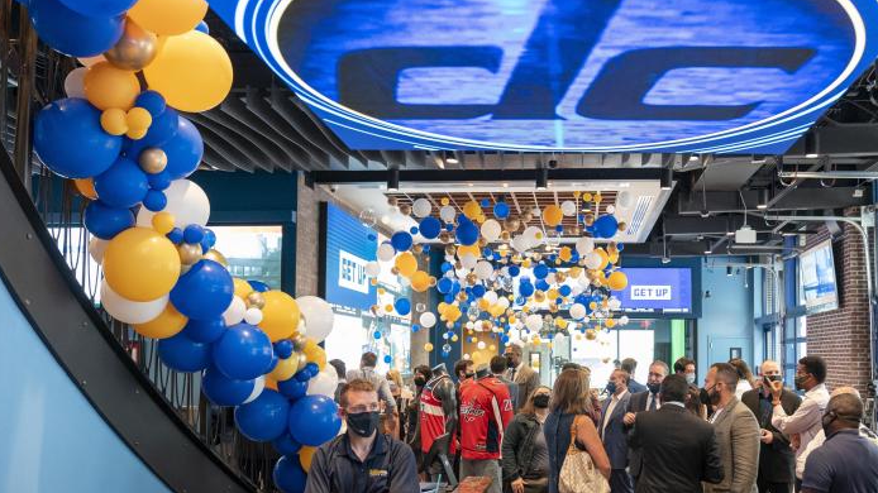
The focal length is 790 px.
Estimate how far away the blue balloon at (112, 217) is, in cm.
303.1
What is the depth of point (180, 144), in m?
3.246
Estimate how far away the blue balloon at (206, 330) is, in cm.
348.2
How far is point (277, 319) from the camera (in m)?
4.000
